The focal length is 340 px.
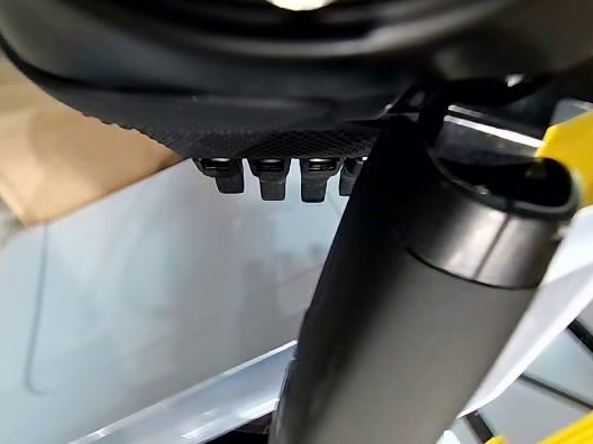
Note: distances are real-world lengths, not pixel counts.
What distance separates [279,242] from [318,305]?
0.145m

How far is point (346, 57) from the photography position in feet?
0.151

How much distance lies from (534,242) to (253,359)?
14.8 centimetres

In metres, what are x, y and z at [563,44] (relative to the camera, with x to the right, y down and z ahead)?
(0.034, -0.023, 0.044)

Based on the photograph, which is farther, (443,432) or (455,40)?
(443,432)

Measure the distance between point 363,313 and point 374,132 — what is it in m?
0.040

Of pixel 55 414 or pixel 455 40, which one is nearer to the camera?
pixel 455 40

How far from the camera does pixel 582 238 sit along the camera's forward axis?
0.622 feet

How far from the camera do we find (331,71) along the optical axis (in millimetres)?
48

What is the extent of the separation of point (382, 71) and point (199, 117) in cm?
3.2

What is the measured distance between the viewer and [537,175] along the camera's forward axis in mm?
55

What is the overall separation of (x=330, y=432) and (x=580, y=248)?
193mm

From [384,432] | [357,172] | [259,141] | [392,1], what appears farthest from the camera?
[357,172]

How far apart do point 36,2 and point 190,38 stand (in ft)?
0.062

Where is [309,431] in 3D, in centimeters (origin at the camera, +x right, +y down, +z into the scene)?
(0.3, 4.8, 7.7)

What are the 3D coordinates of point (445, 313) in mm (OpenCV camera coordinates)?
(24, 15, 55)

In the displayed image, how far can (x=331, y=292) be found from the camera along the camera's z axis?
68mm

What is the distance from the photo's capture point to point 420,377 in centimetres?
6.3

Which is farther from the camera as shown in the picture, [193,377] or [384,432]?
[193,377]

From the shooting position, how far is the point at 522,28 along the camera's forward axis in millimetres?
41

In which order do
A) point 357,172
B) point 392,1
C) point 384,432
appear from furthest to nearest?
point 357,172 → point 384,432 → point 392,1

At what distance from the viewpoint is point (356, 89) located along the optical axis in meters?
0.051

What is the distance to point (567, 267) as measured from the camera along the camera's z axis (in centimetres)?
19.5
